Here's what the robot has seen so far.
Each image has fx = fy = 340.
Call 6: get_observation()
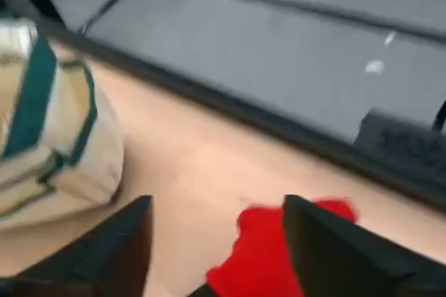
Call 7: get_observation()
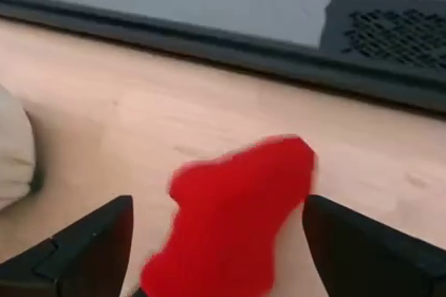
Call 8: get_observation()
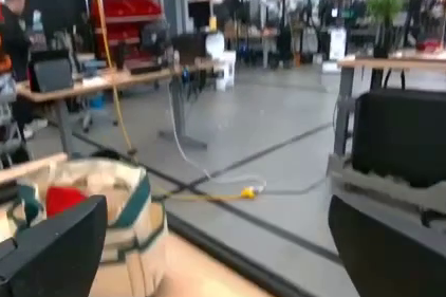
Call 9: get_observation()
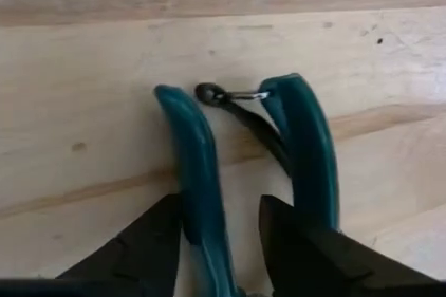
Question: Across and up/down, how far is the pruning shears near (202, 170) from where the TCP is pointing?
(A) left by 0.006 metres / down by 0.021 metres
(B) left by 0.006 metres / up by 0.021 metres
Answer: (B) left by 0.006 metres / up by 0.021 metres

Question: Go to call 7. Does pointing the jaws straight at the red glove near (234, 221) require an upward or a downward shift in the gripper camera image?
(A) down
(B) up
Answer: (A) down

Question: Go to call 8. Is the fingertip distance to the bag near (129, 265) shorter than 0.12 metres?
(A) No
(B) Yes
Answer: (A) No

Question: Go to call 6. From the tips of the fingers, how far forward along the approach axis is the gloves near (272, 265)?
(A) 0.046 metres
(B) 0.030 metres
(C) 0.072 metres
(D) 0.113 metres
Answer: (C) 0.072 metres

